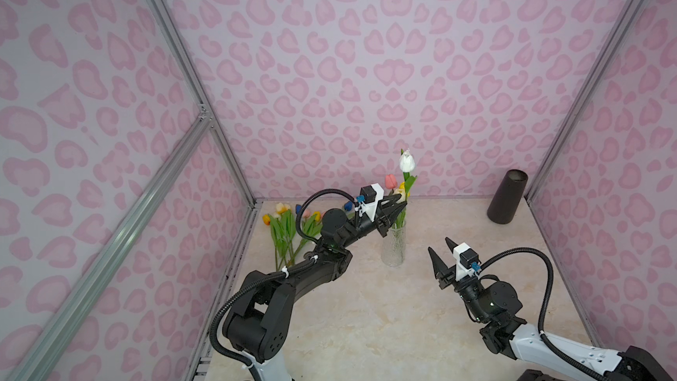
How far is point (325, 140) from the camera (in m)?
1.050
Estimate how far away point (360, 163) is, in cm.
113.3
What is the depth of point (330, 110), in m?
0.970
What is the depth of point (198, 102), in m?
0.899
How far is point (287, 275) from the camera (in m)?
0.534
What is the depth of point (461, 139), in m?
1.064
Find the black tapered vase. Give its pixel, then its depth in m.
(510, 189), 1.034 m
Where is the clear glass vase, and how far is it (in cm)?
(393, 251), 101.2 cm
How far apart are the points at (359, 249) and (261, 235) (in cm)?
38.1
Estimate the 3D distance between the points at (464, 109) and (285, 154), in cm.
65.6
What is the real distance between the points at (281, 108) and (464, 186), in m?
0.769
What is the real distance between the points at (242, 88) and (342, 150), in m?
0.372
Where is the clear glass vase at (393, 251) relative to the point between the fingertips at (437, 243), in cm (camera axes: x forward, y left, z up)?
27.2, 9.5, -4.8
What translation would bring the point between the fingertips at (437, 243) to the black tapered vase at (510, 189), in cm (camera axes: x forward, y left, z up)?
29.4, -32.0, 17.0
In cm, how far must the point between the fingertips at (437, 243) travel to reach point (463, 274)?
10.5
